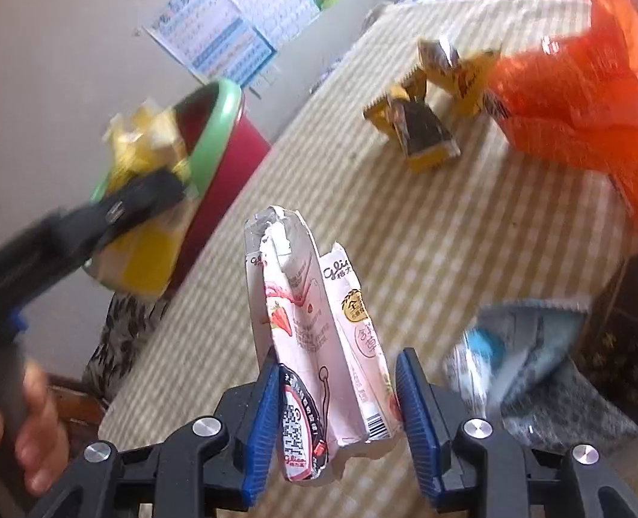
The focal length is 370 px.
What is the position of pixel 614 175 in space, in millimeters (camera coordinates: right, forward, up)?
(130, 123, 39)

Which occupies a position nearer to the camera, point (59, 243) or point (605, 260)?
point (59, 243)

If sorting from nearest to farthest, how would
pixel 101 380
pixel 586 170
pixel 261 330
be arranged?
pixel 261 330 < pixel 586 170 < pixel 101 380

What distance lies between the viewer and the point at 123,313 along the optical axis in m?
1.09

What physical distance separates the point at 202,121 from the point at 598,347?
444 millimetres

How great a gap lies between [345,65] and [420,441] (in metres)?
0.34

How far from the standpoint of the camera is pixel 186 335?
0.26m

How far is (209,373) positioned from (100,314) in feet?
5.66

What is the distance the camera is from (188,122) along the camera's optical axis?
0.42m

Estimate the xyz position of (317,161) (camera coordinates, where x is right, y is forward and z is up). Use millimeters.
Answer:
(-1, 269, 73)

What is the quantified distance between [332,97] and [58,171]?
1484 mm

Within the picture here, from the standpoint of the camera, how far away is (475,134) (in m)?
0.20

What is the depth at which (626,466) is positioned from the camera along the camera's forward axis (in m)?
0.09

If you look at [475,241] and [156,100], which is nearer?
[475,241]

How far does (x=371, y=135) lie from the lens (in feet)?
0.82

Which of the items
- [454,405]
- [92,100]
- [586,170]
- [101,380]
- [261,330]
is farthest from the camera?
[92,100]

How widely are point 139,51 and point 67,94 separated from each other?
356 mm

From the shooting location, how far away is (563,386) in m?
0.10

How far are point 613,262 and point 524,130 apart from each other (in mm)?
80

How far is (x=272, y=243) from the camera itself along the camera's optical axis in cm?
14.4

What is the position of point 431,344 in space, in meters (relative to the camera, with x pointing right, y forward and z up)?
(0.051, 0.159, -0.038)

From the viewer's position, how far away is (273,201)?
277 millimetres

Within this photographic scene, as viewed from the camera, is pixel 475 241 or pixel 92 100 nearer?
pixel 475 241
